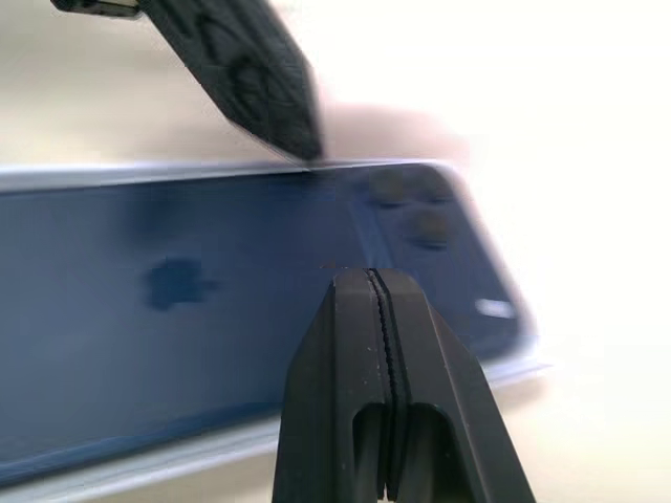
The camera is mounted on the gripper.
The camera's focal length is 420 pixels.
camera range to the surface at 111,438 (millimeters)	78
the surface at 160,18 range from camera (millimeters)	115
distance from camera to the surface at 353,189 (millimeters)	130
3D distance between the surface at 111,438 and the surface at 353,189 (millimeters)	91
distance from the surface at 234,43 to the surface at 419,245 (millimeters)	77
the surface at 419,245 camera distance (millimeters)	122
